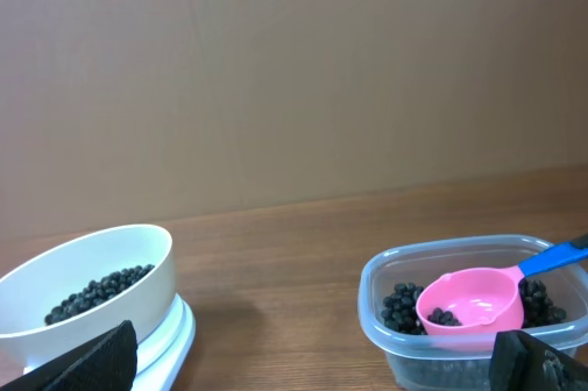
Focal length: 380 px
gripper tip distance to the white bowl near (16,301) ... 38.8 centimeters
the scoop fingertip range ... 22.9 centimeters
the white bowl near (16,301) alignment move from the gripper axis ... left 28.7 centimeters; down 15.5 centimeters
